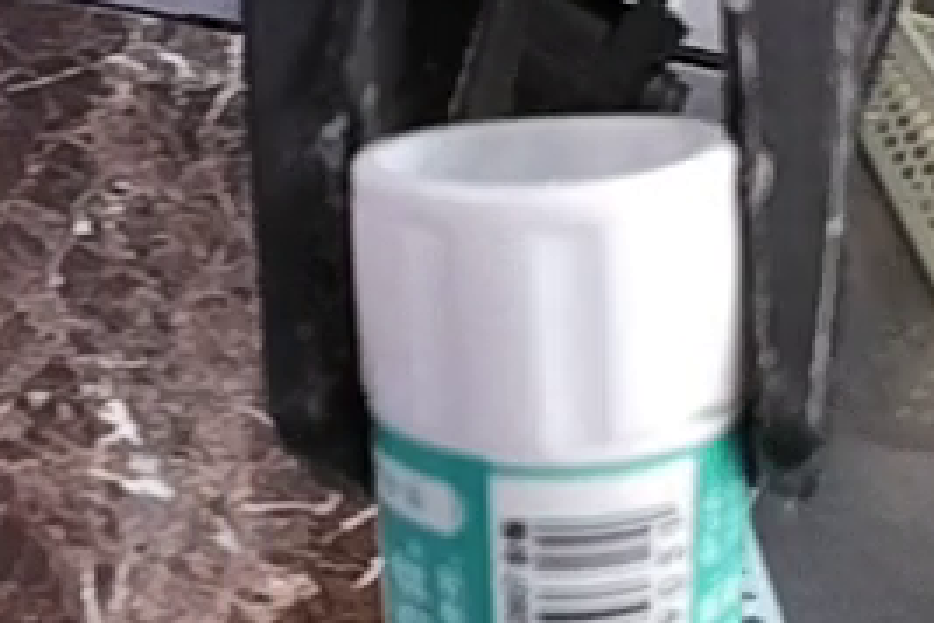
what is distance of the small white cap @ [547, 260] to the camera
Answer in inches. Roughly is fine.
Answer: 2in
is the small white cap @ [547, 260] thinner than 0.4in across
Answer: no
